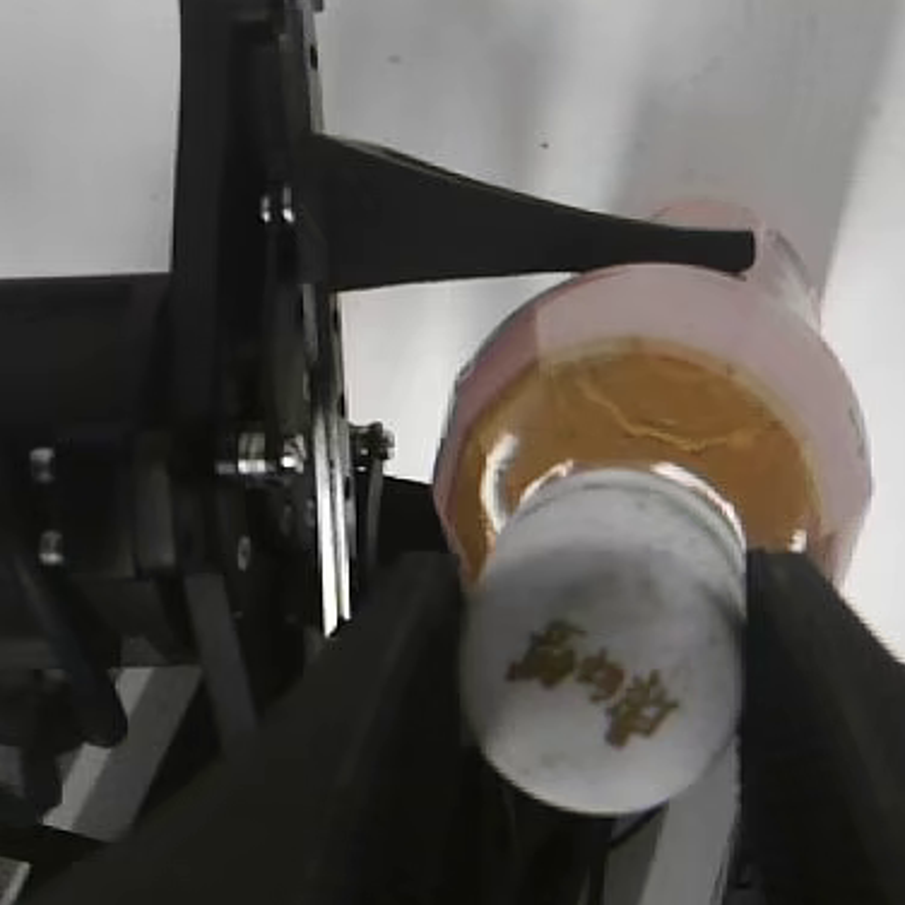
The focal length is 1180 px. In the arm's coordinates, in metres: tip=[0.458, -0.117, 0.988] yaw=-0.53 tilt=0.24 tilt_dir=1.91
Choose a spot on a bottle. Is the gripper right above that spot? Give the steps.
Bottle: pixel (655, 424)
Where the gripper would land: (605, 640)
Gap right in the image ≈ 0.001 m
Gap up in the image ≈ 0.014 m
Image right, in the arm's axes = (cos(yaw), sin(yaw)) = (cos(-0.53), sin(-0.53)) = (0.863, -0.506)
Image up, in the arm's axes = (-sin(yaw), cos(yaw)) = (0.506, 0.863)
Move = gap right × image right + gap up × image up = 0.001 × (0.863, -0.506) + 0.014 × (0.506, 0.863) = (0.008, 0.012) m
Goal = tip + move = (0.458, -0.117) + (0.008, 0.012) = (0.466, -0.105) m
Distance to move = √(0.008² + 0.012²) = 0.014 m
Lined up (within 0.02 m)? 0.014 < 0.02, so yes
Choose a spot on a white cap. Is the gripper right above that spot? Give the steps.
White cap: pixel (607, 600)
Where the gripper would land: (605, 640)
Gap right in the image ≈ 0.001 m
Gap up in the image ≈ 0.008 m
Image right, in the arm's axes = (cos(yaw), sin(yaw)) = (cos(-0.53), sin(-0.53)) = (0.863, -0.506)
Image up, in the arm's axes = (-sin(yaw), cos(yaw)) = (0.506, 0.863)
Move = gap right × image right + gap up × image up = 0.001 × (0.863, -0.506) + 0.008 × (0.506, 0.863) = (0.005, 0.006) m
Goal = tip + move = (0.458, -0.117) + (0.005, 0.006) = (0.463, -0.111) m
Distance to move = √(0.005² + 0.006²) = 0.008 m
Lined up (within 0.02 m)? 0.008 < 0.02, so yes
